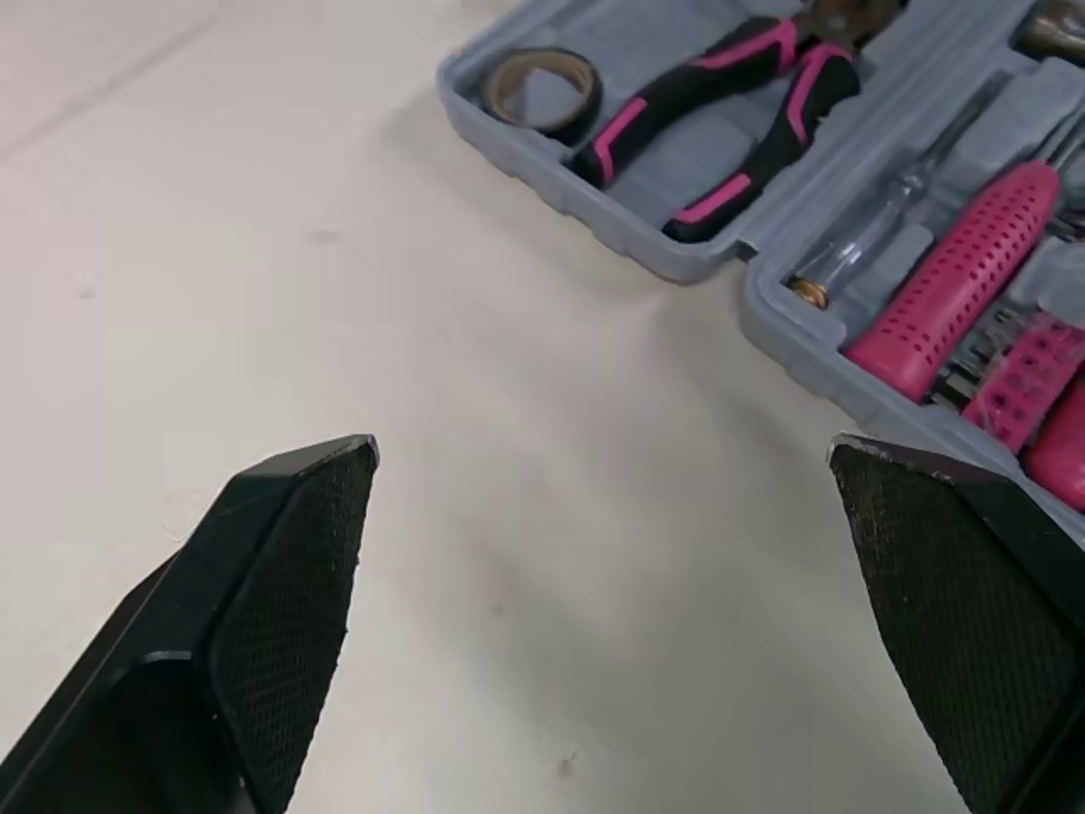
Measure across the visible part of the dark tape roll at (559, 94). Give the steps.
Physical span ≈ 4.2 cm
Edge pixels: (490, 70), (599, 109)
Span in pixels = √((599 − 490)² + (109 − 70)²) = 116 px
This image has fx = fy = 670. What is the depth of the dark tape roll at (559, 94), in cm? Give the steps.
Depth = focal length × physical span / span in pixels = 670 × 4.2 / 116 = 24.3 cm
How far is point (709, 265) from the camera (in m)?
0.205
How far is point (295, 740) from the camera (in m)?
0.071
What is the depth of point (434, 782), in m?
0.156
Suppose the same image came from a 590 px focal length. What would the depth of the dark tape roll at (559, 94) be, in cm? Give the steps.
Depth = focal length × physical span / span in pixels = 590 × 4.2 / 116 = 21.4 cm
